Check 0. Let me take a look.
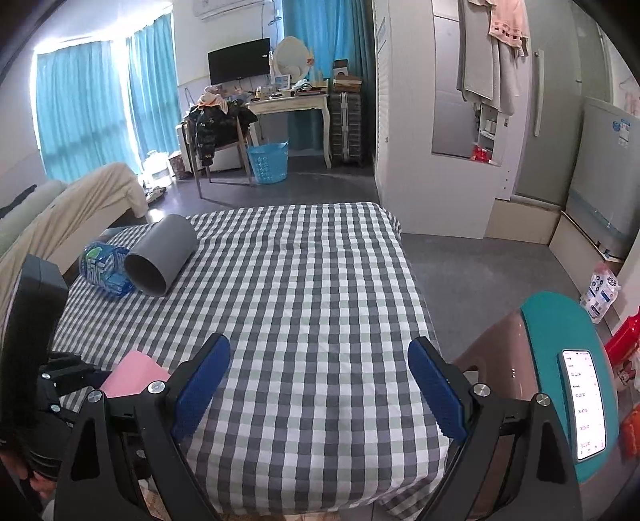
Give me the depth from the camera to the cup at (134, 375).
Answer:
132 mm
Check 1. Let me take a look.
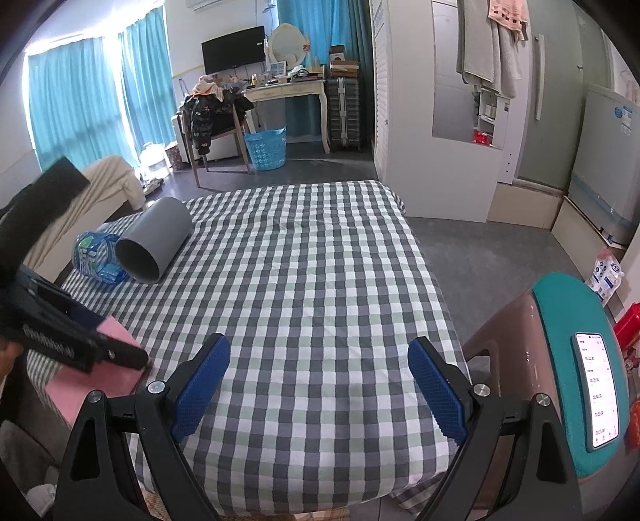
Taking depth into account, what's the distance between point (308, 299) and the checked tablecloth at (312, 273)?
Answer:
33 mm
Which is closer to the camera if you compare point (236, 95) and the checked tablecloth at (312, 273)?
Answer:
the checked tablecloth at (312, 273)
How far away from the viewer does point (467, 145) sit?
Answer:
886 mm
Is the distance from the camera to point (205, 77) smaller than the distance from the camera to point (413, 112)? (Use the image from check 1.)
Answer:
no
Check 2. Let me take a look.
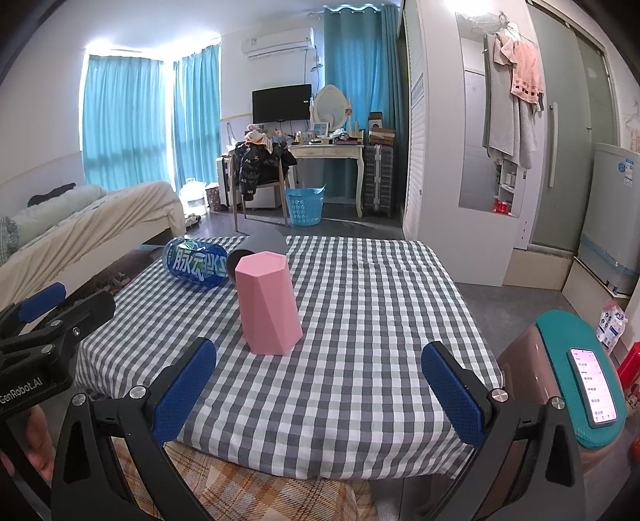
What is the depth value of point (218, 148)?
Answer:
2906 mm
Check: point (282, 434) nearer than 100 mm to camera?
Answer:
no
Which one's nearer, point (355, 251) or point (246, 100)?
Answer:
point (355, 251)
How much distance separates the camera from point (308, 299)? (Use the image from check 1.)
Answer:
220 mm
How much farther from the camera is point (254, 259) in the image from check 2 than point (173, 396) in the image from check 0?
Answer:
177 mm
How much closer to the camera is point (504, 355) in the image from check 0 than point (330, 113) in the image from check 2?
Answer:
2005 mm
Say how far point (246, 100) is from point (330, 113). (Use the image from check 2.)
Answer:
1111 mm
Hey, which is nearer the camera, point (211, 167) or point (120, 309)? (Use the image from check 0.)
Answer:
point (120, 309)
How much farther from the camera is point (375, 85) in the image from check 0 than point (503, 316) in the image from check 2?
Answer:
740 mm
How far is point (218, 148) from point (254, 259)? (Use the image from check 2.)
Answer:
3414 mm
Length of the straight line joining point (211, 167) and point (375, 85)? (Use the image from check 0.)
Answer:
1861 mm
